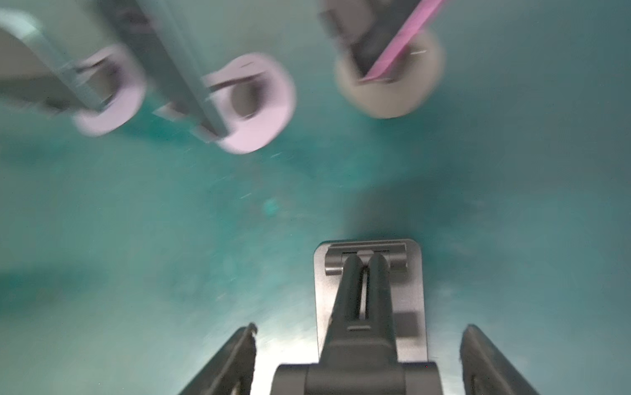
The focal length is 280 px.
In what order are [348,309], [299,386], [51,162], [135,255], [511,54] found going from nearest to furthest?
[299,386] < [348,309] < [511,54] < [135,255] < [51,162]

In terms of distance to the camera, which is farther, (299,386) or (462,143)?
(462,143)

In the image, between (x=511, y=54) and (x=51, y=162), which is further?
(x=51, y=162)

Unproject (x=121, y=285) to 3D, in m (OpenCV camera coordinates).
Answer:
(-0.176, 0.076, 0.297)

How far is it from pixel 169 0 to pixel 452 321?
15.33 inches

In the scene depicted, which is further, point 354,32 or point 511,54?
point 511,54

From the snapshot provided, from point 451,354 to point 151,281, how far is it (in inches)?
10.42

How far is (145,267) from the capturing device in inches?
11.45

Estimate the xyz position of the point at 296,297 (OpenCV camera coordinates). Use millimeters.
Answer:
(-13, 77, 242)

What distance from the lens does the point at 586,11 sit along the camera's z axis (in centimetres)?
18.3

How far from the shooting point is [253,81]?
265mm

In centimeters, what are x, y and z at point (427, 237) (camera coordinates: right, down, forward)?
(8.9, 2.9, 21.2)

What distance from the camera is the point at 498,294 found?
194 millimetres

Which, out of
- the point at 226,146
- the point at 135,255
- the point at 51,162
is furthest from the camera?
the point at 51,162

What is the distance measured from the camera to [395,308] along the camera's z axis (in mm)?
183

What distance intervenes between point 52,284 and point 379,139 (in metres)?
0.342

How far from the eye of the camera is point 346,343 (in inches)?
3.29

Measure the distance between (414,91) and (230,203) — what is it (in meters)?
0.185

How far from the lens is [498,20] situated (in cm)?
20.4

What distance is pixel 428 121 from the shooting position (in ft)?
0.712

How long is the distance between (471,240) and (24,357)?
42.6 centimetres

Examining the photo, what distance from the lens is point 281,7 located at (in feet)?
0.874

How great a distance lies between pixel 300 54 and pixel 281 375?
24.4cm
